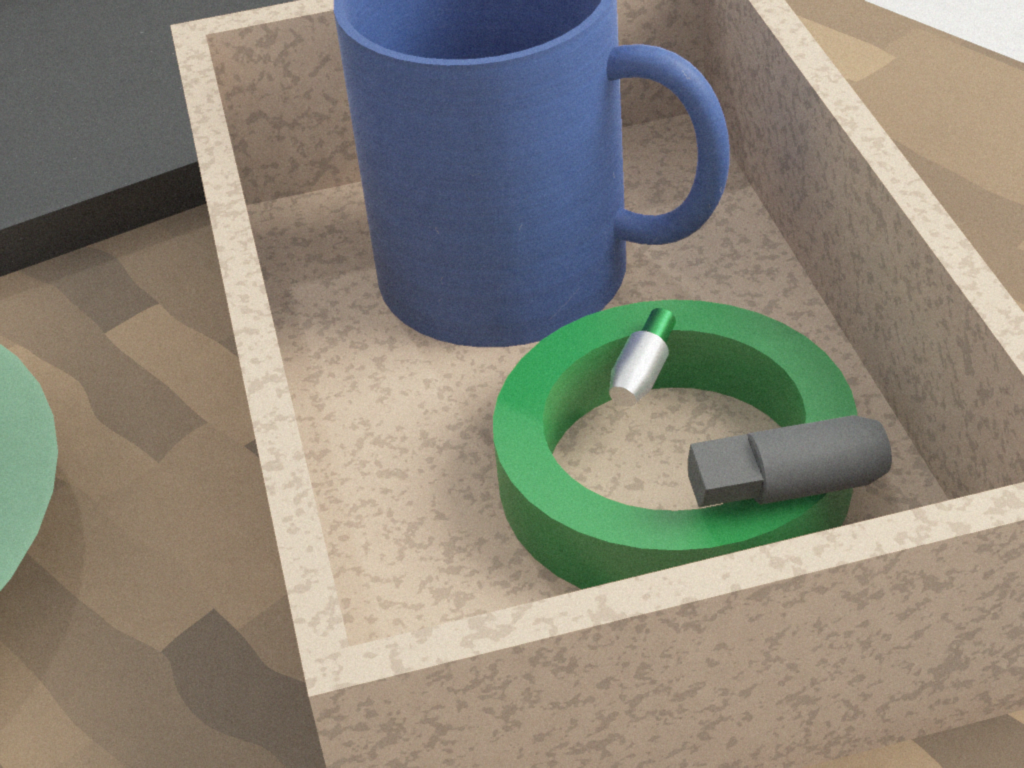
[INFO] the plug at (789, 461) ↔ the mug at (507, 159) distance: 0.13m
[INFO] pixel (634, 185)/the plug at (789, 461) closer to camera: the plug at (789, 461)
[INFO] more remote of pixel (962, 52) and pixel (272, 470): pixel (962, 52)
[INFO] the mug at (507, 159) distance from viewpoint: 0.51m
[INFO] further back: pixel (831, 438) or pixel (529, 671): pixel (831, 438)
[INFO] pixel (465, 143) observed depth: 0.51m
